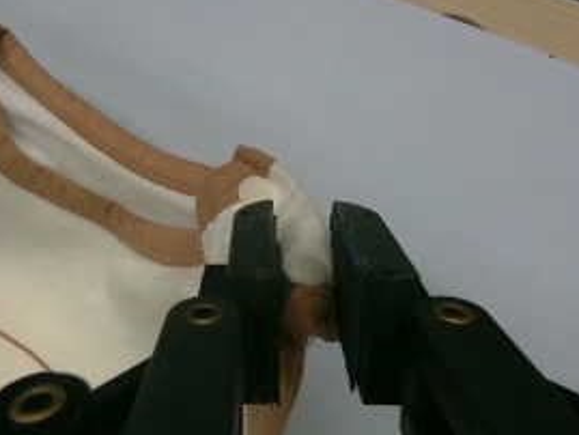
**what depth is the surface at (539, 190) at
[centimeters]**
Relative to the camera, the surface at (539, 190) sits at a depth of 22.6 cm.

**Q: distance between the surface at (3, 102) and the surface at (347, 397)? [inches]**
Going straight from the surface at (3, 102) to the surface at (347, 397) covers 6.5 in.

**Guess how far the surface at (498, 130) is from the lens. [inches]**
Relative to the camera, the surface at (498, 130) sits at a depth of 9.5 in.

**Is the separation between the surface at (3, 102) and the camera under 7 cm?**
No.

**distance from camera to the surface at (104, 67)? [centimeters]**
The estimated depth of the surface at (104, 67) from the camera is 25.0 cm.

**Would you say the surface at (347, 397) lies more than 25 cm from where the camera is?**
No.

